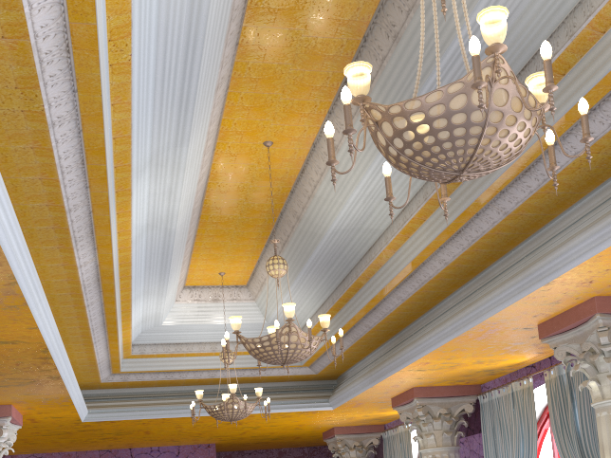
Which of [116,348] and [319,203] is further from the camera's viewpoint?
[116,348]

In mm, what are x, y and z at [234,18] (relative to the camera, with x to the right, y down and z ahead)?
(-460, -1340, 5767)

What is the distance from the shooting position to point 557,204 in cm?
651

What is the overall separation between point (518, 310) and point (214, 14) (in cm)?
385

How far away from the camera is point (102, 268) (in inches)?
295

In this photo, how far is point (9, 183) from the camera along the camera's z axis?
5.43 meters

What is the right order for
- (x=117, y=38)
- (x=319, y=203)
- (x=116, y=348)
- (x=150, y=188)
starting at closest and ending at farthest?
(x=117, y=38)
(x=150, y=188)
(x=319, y=203)
(x=116, y=348)

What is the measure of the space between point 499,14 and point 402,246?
5.03 metres

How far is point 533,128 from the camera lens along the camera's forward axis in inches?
133

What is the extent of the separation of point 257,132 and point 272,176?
983 millimetres

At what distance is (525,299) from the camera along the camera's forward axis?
702 centimetres

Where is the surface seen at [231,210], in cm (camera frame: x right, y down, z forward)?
(-81, -19, 924)

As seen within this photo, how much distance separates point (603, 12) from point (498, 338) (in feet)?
14.7

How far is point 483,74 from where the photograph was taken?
317cm

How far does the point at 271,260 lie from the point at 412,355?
2.87 meters

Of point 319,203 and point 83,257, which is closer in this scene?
point 83,257

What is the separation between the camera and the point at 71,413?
37.5 ft

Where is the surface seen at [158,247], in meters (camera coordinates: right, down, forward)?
(-1.54, 0.22, 8.75)

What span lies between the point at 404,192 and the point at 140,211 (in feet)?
7.79

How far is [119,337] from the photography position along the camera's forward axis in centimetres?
1018

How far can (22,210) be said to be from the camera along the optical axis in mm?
5846

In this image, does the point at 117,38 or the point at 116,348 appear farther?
the point at 116,348

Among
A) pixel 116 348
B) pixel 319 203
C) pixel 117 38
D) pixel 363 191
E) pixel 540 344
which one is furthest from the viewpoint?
pixel 116 348
